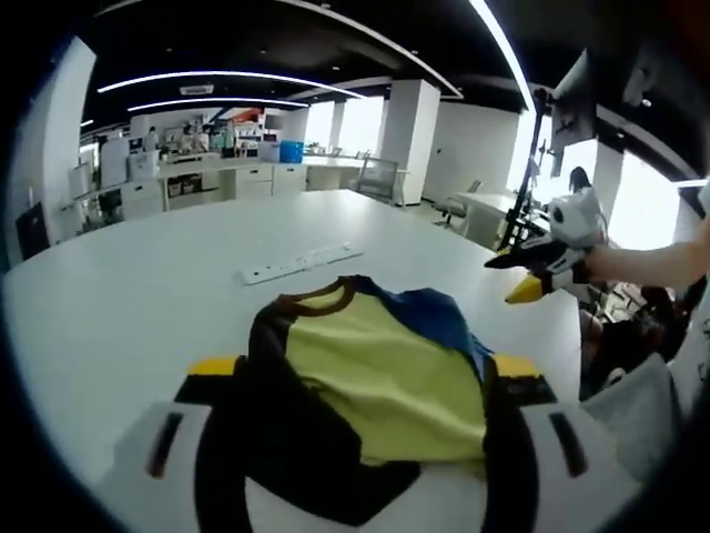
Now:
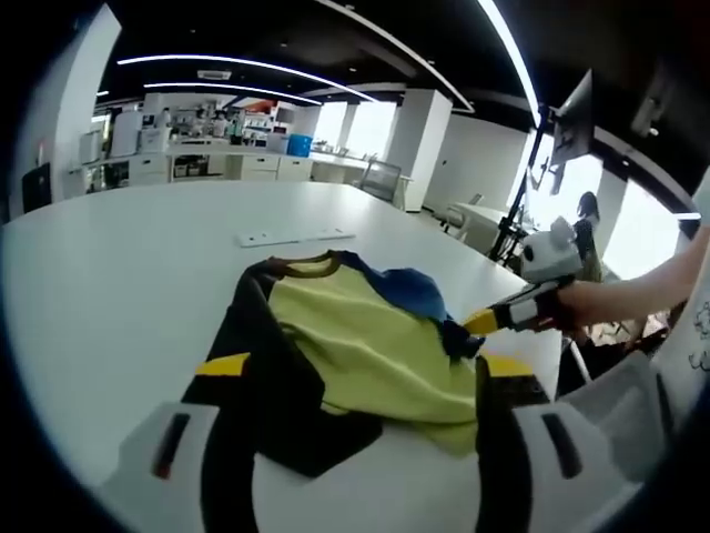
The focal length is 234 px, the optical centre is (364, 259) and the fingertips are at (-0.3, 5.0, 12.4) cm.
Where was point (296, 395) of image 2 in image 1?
[334, 454]
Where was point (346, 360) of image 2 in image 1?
[379, 412]
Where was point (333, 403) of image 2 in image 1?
[372, 456]
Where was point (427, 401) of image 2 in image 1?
[464, 441]
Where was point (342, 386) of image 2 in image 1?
[378, 438]
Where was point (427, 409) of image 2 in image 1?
[464, 449]
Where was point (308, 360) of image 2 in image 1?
[339, 414]
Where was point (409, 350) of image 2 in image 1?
[441, 386]
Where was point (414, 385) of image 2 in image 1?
[451, 430]
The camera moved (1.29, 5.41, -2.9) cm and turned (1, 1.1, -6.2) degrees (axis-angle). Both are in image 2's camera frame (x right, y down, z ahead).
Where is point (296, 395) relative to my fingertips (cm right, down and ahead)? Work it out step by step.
In image 1: (334, 454)
Lens distortion: too large to triangulate
Depth by eye ≈ 18.5 cm
Right of the camera ≈ -6.3 cm
Down from the camera ≈ 12.8 cm
From the fingertips = (right, down, depth) - fingertips = (-6.3, 12.8, 18.5) - (-0.3, 5.0, 12.4) = (-6.0, 7.8, 6.1) cm
If I closed now, would that point be between the fingertips? no
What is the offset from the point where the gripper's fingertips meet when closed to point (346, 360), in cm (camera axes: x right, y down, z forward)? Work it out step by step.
In image 1: (379, 412)
Lens distortion: too large to triangulate
Depth by eye ≈ 22.6 cm
Right of the camera ≈ -1.8 cm
Down from the camera ≈ 10.5 cm
From the fingertips = (right, down, depth) - fingertips = (-1.8, 10.5, 22.6) - (-0.3, 5.0, 12.4) = (-1.5, 5.5, 10.2) cm
If I closed now, would that point be between the fingertips? no
